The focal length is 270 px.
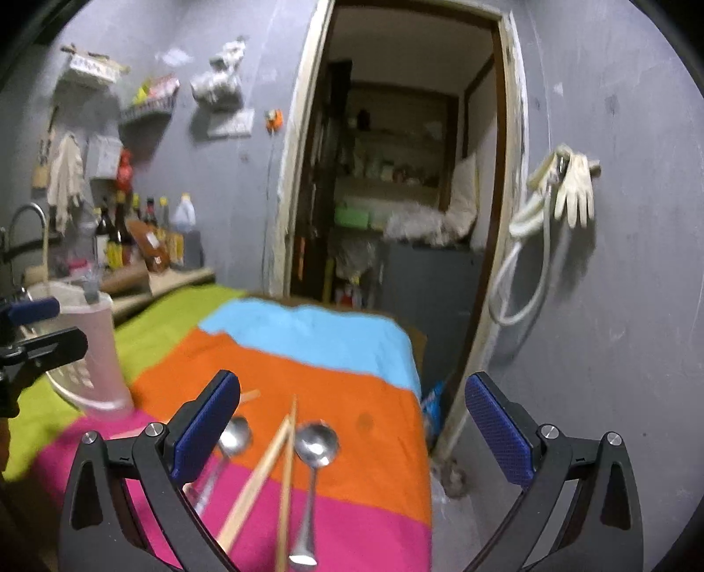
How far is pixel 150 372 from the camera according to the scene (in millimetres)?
283

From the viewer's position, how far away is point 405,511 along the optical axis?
16.9 centimetres

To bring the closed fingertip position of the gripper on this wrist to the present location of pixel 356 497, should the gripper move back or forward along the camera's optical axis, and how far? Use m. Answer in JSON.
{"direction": "forward", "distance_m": 0.051}

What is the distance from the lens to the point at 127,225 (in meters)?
0.601

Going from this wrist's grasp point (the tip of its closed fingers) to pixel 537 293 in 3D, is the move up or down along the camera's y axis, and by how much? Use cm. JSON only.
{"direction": "up", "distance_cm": 3.9}

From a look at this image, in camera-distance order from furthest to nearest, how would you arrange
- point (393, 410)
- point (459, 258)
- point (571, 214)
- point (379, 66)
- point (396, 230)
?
point (379, 66), point (396, 230), point (459, 258), point (571, 214), point (393, 410)

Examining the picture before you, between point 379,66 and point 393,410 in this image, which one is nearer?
point 393,410

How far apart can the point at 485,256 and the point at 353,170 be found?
1.385 metres

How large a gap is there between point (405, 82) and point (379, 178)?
2.807ft

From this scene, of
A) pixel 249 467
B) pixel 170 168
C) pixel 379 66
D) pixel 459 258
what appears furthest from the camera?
pixel 379 66

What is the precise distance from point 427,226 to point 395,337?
0.875 meters

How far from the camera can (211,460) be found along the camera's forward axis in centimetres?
19.2

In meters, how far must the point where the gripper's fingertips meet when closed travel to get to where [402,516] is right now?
0.154

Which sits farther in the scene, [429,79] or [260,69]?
[429,79]

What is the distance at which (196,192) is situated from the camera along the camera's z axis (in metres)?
0.779

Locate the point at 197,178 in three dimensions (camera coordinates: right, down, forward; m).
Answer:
(-0.522, -0.397, 0.766)

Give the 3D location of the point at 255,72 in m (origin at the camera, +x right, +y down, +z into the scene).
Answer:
(-0.321, -0.758, 0.651)

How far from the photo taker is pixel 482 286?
87.5 cm

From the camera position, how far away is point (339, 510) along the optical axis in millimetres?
165

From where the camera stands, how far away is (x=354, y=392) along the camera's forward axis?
0.323 m

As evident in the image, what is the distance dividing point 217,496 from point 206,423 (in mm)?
160

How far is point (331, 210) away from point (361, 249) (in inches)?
19.69

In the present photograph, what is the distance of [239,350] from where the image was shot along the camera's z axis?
37.5 centimetres

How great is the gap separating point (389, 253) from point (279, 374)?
893 millimetres

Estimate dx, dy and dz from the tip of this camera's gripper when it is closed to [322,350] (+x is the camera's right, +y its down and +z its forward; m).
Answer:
(-0.042, 0.050, 0.277)

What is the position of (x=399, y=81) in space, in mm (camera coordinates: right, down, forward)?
(391, -1661, 1609)

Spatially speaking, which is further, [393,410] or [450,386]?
[450,386]
